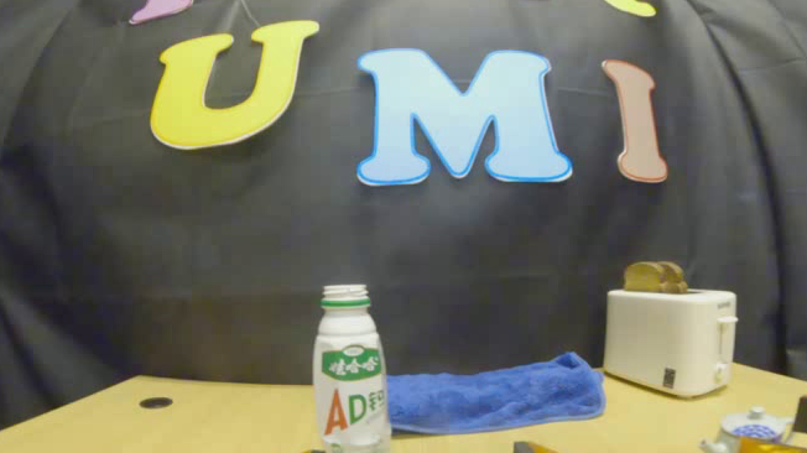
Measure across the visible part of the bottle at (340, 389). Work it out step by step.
Actual size ~ 5.6 cm
Edge pixels: (315, 392), (384, 386)
Apparent size = sqrt((384 - 315)**2 + (392 - 386)**2) = 69 px
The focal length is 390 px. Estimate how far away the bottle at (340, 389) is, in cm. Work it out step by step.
Depth = focal length * actual size / apparent size = 390 * 5.6 / 69 = 31.7 cm
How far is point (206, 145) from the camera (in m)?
0.615
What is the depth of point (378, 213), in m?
0.644
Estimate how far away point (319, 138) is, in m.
0.632
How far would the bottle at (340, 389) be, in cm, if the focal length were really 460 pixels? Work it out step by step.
Depth = focal length * actual size / apparent size = 460 * 5.6 / 69 = 37.3 cm
